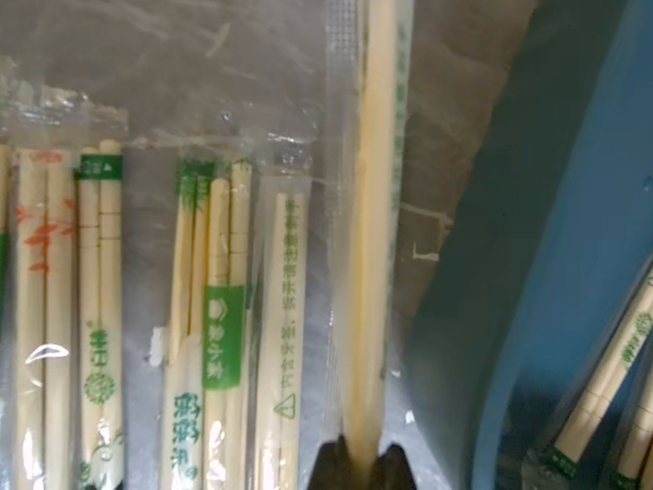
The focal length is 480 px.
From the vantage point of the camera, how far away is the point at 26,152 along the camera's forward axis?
12.3cm

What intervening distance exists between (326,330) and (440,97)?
0.078 m

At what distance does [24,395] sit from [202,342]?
0.143ft

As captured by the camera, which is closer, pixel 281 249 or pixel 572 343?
pixel 281 249

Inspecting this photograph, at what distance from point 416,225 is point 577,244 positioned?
0.062 m

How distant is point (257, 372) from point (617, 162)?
14.3 cm

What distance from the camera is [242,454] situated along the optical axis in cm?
14.7

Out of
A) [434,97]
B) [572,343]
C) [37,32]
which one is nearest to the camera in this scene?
[37,32]

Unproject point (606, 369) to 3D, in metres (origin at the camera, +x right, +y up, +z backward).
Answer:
(0.100, -0.041, -0.172)

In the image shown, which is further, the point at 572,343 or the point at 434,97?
the point at 572,343

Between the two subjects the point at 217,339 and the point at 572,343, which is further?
the point at 572,343

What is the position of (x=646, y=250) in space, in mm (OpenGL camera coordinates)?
(120, -2, -176)

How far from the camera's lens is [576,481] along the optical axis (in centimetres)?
17.7

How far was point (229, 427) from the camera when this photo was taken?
142 millimetres

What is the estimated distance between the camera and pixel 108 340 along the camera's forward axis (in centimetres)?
13.4

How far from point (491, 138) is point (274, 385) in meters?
0.095

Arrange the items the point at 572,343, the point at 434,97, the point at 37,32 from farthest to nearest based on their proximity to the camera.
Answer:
the point at 572,343 > the point at 434,97 > the point at 37,32

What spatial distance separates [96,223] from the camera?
130 mm

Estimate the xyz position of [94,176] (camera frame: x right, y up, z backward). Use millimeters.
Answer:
(-59, 17, -127)

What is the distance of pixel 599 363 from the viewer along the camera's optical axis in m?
0.175

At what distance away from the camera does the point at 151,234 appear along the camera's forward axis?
138 mm

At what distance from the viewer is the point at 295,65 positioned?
0.140m

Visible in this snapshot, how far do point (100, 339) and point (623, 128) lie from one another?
0.182 meters
